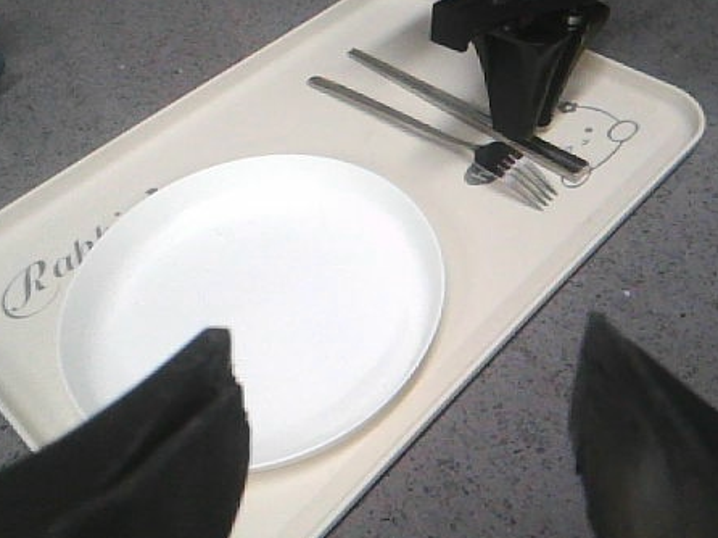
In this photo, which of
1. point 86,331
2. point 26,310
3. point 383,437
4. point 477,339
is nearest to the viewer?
point 383,437

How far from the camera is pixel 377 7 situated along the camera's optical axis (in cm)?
56.5

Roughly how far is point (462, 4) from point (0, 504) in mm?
348

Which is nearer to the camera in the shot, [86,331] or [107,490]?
[107,490]

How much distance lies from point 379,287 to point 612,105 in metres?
0.188

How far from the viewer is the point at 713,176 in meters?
0.412

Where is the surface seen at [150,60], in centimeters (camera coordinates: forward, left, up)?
(56.5, 14.8, 14.8)

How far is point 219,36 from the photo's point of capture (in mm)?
573

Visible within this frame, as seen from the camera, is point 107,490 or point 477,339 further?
point 477,339

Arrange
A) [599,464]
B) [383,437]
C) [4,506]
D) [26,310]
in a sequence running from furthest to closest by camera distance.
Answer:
[26,310] → [383,437] → [599,464] → [4,506]

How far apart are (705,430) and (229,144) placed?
1.425 feet

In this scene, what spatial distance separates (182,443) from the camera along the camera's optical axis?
3.56 inches

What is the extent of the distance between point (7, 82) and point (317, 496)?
39.6cm

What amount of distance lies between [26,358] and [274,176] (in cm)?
15.5

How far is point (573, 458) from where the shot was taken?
13.03 inches

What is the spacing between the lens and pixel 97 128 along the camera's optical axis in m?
0.521

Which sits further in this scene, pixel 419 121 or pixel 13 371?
pixel 419 121

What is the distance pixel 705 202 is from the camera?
40.1 cm

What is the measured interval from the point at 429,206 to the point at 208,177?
4.92 inches

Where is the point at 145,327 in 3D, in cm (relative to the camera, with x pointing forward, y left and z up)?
(40.5, 10.5, -2.8)

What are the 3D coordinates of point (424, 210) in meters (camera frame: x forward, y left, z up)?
(0.429, -0.036, 0.032)

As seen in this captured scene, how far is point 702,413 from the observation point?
0.086 m

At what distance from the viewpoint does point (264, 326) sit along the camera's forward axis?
1.294 ft
